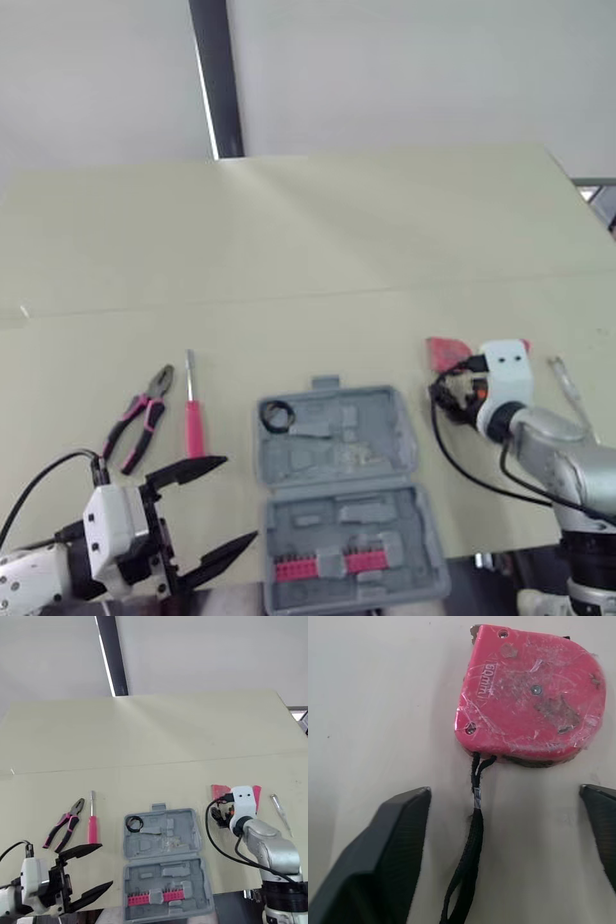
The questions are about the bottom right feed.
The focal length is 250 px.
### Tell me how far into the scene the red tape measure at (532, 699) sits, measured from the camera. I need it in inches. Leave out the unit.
4.0

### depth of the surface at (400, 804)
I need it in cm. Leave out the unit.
7.7

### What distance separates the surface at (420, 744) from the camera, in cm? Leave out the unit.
11.5

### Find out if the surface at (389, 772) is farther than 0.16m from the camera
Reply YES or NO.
NO.

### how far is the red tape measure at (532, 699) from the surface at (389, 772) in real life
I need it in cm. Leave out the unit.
6.8

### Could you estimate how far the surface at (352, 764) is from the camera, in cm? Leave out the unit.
11.5

